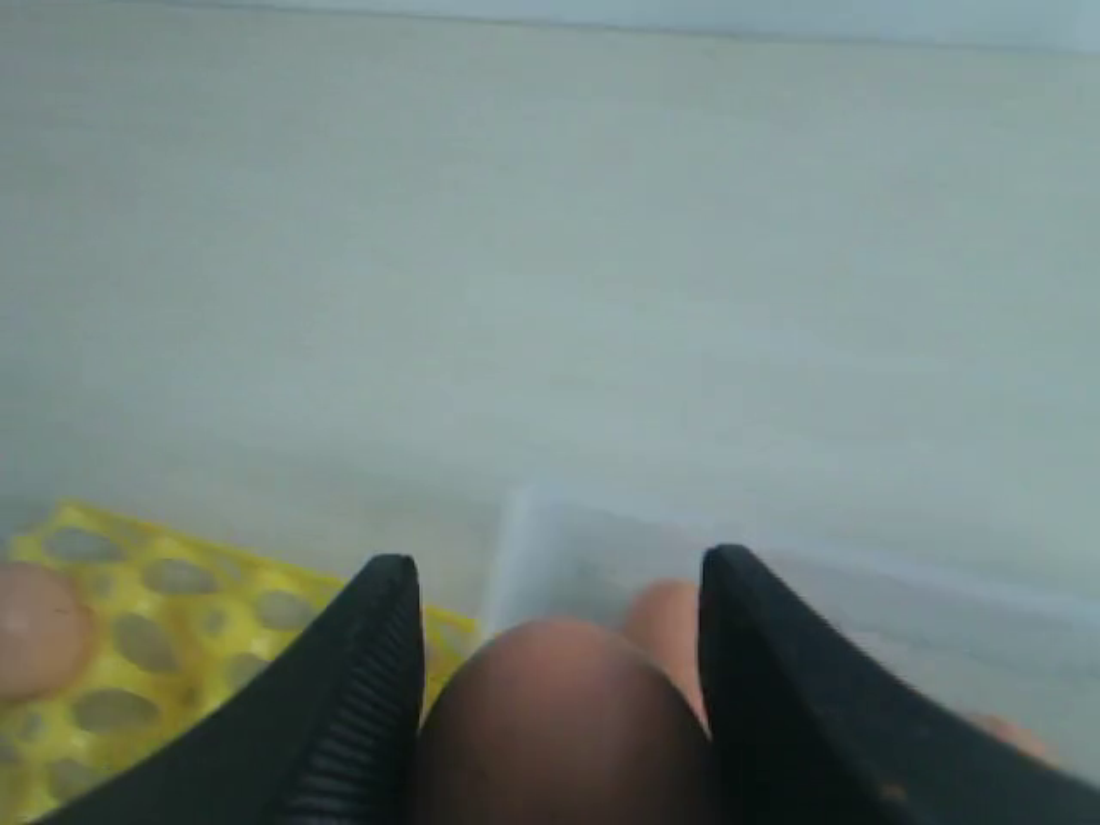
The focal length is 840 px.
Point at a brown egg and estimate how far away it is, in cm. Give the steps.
Position in the image: (43, 617)
Edges: (46, 569), (46, 693)
Size in pixels = 693 - 569 = 124 px
True size: about 4.0 cm
Distance from the camera = focal length * true size / size in pixels = 840 * 4.0 / 124 = 27.1 cm
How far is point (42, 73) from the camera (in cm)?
51.7
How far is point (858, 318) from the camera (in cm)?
34.4
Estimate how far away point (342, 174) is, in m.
0.434
